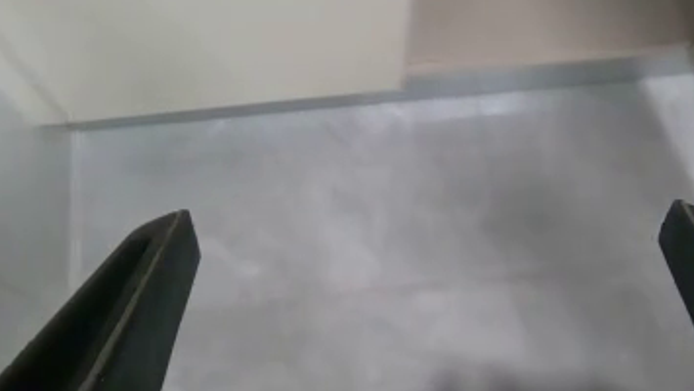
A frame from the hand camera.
The surface at (329,282) — depth? Tell me briefly.
Answer: Measured from the camera, the surface at (329,282) is 0.809 metres away.
Depth of the surface at (608,12) from the viewer? Tell me briefly.
Answer: Seen from the camera, the surface at (608,12) lies at a depth of 0.811 metres.
What distance separates the surface at (202,159) from the camera? Tell me briefly.
Answer: The camera sees the surface at (202,159) at a depth of 0.866 metres.
Checking: how far is the surface at (323,311) from my camera right now? Tell me briefly.
Answer: The estimated depth of the surface at (323,311) from the camera is 0.795 metres.
Where along the depth axis is the surface at (671,10), counting from the camera? Tell me briefly.
Answer: The surface at (671,10) appears at a camera distance of 0.813 metres.
Is the surface at (636,112) in excess of 1.7 metres from the lens? (yes/no)
Answer: no
